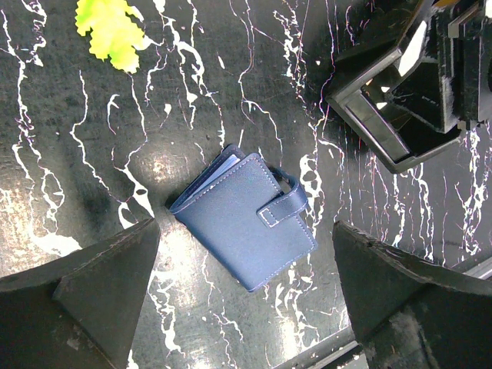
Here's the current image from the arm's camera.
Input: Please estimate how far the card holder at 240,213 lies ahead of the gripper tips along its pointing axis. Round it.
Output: 5 cm
